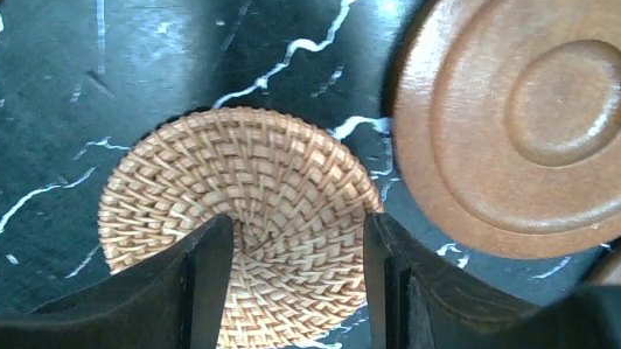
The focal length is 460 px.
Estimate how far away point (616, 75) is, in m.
0.138
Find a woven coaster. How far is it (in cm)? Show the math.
Pixel: (297, 196)
Endpoints: (137, 144), (361, 303)
Size in the image = √((361 - 137)² + (303 - 144)²) = 275 px
True size ≈ 9.5 cm
Depth = focal length × true size / size in the image = 460 × 9.5 / 275 = 15.9 cm
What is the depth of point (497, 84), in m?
0.134
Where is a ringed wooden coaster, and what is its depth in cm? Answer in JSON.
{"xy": [546, 95], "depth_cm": 13.9}
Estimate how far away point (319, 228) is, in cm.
15.5
